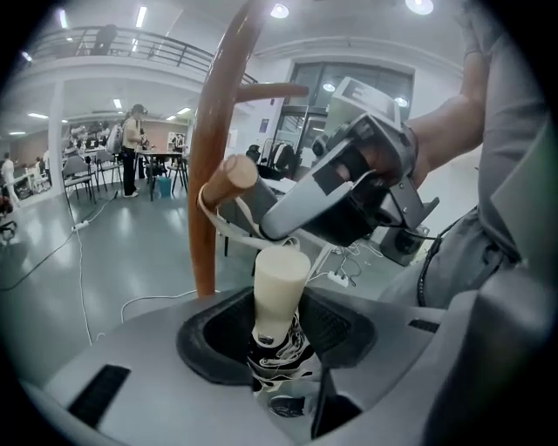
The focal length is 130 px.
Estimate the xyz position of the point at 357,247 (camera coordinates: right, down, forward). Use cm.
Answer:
(147.0, 44.1, 210.2)

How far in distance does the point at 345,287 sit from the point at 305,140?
3.683m

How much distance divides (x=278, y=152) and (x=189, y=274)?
3280 millimetres

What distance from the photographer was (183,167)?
202.9 cm

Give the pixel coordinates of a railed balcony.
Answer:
(132,43)

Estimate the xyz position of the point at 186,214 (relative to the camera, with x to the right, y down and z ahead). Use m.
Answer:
(-1.248, -0.120, 1.617)

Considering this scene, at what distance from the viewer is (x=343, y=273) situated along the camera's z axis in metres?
1.406

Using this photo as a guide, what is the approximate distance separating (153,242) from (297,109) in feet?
14.848

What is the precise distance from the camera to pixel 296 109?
123.31 inches

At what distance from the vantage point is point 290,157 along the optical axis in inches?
128.98

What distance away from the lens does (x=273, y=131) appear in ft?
11.832

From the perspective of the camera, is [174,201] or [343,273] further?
[174,201]

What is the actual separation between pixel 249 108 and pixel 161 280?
5.027 metres

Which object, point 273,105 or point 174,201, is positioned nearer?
point 174,201

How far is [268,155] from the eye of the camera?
384.1 cm

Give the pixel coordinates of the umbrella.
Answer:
[280,283]

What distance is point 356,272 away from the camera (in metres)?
1.495

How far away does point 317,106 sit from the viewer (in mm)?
2782

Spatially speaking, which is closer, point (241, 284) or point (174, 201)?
point (241, 284)
